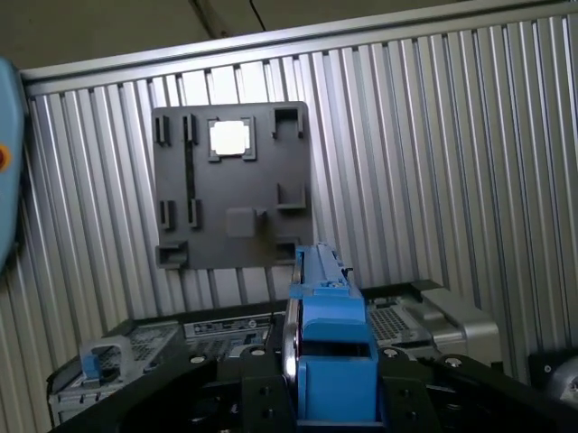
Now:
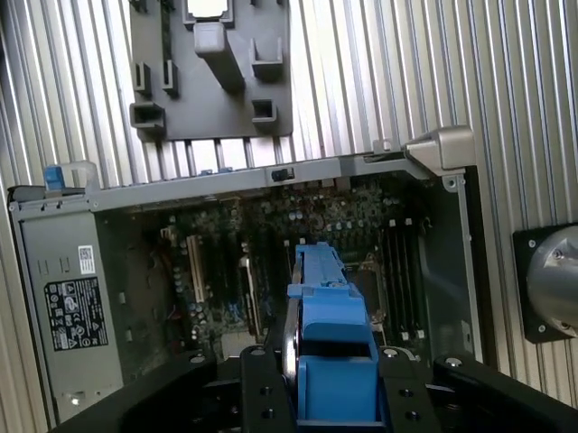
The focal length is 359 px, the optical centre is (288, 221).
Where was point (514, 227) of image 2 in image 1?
[529, 350]
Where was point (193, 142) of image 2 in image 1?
[215, 270]
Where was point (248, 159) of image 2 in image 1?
[270, 288]
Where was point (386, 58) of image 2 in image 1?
[407, 190]
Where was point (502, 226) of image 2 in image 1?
[517, 351]
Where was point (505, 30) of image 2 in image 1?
[524, 163]
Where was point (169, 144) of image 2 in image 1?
[191, 272]
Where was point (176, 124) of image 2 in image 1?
[199, 256]
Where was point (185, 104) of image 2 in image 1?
[208, 235]
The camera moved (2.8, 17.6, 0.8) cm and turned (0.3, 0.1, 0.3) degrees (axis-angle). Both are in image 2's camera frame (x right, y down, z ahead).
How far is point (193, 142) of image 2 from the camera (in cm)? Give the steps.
In image 1: (215, 270)
Lens distortion: small
Corrected for the turn = (215, 270) rotated by (-0.3, -0.1, -0.3) degrees = (215, 272)
Parallax in y = 272 - 142 = 130 px
Pixels from centre = 272 - 221 = 51 px
Depth = (focal length * move down - pixels from centre * move ahead) / parallax = (359 * 17.6 - 51 * 0.8) / 130 = (6318.4 - 40.8) / 130 = 6277.6 / 130 = 48.3 cm
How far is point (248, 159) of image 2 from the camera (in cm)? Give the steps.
In image 1: (270, 288)
Lens distortion: small
Corrected for the turn = (270, 288) rotated by (-0.3, -0.1, -0.3) degrees = (270, 290)
Parallax in y = 290 - 159 = 131 px
Pixels from centre = 290 - 221 = 69 px
Depth = (focal length * move down - pixels from centre * move ahead) / parallax = (359 * 17.6 - 69 * 0.8) / 131 = (6318.4 - 55.2) / 131 = 6263.2 / 131 = 47.8 cm
